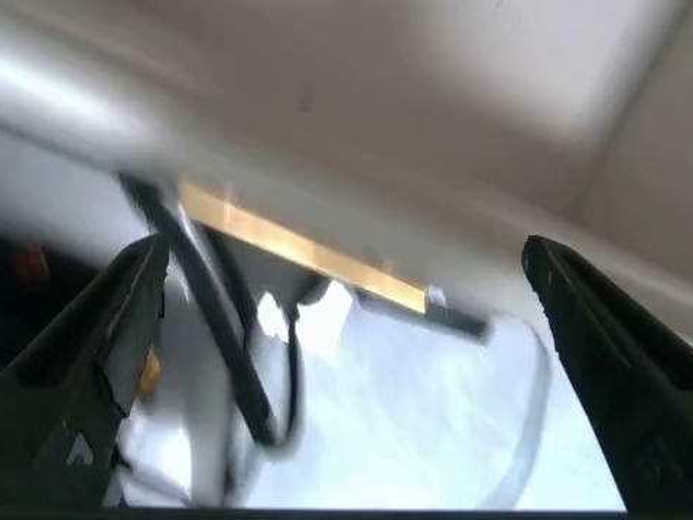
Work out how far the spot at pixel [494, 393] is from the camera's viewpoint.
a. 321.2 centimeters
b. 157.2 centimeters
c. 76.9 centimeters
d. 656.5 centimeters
c. 76.9 centimeters
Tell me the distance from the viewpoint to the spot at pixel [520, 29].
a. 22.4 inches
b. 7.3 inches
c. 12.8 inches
c. 12.8 inches
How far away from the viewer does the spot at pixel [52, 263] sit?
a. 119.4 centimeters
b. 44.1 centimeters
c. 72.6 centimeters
b. 44.1 centimeters
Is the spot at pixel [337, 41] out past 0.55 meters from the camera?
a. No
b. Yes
a. No
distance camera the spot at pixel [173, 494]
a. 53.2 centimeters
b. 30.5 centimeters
a. 53.2 centimeters
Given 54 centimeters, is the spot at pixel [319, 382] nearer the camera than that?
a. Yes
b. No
b. No
